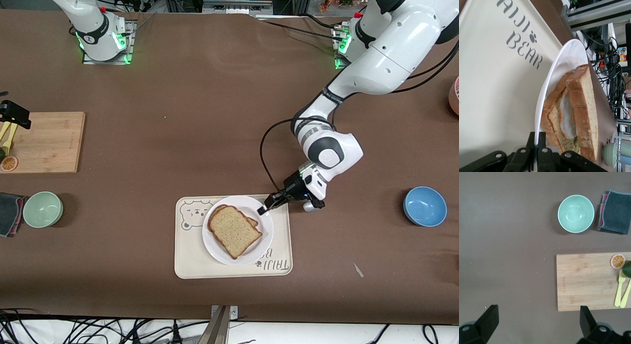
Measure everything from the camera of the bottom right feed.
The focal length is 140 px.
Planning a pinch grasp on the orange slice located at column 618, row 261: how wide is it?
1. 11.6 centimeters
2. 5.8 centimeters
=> 2
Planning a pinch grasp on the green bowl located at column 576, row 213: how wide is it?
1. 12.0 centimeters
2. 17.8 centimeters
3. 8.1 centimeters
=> 1
